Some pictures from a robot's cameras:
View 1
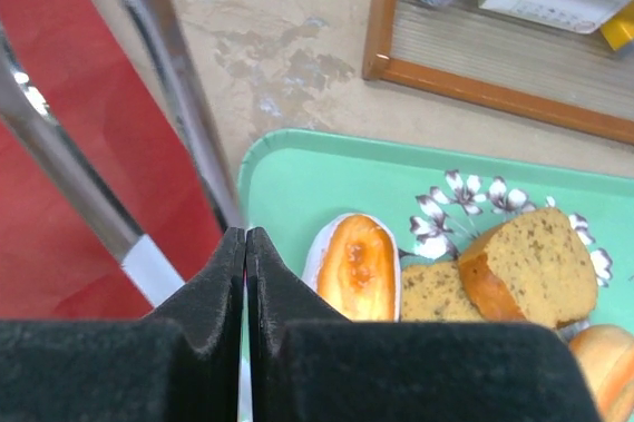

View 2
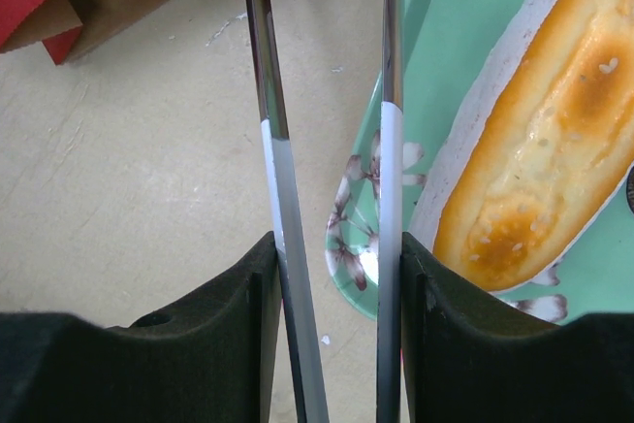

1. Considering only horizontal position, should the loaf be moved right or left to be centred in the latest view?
Left.
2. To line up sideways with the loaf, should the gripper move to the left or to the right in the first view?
Right.
